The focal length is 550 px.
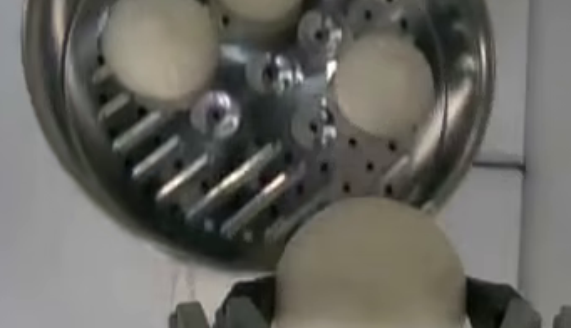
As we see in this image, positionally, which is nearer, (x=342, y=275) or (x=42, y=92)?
(x=342, y=275)

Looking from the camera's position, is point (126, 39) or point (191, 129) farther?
point (191, 129)

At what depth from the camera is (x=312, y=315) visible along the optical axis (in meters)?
0.22

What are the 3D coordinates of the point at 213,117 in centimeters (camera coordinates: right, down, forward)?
(-5.1, -3.4, 40.9)

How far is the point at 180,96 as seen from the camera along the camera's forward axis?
39.3 cm

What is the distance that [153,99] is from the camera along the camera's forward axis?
0.39 m

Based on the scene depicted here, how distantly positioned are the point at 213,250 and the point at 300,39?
0.570 feet

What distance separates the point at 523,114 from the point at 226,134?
1.213 ft

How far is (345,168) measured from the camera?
0.41 meters

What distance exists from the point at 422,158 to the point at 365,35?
4.01 inches

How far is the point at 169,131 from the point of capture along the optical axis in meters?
0.40

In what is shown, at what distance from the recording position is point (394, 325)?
209 millimetres

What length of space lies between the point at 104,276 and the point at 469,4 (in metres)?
0.39

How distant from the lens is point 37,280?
0.51 m

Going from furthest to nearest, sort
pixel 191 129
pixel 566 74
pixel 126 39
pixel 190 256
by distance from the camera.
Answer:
1. pixel 566 74
2. pixel 191 129
3. pixel 126 39
4. pixel 190 256

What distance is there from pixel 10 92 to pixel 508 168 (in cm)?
51.1

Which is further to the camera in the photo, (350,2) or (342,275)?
(350,2)

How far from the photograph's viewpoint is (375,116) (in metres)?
0.39

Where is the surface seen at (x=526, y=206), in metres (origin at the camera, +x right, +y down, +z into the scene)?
(0.266, 0.047, 0.581)

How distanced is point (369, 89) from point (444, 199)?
0.10 m

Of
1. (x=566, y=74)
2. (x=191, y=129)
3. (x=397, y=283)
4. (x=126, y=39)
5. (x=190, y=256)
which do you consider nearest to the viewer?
(x=397, y=283)

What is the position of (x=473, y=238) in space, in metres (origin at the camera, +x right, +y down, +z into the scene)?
(0.200, 0.080, 0.568)

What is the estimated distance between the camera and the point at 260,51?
16.63 inches
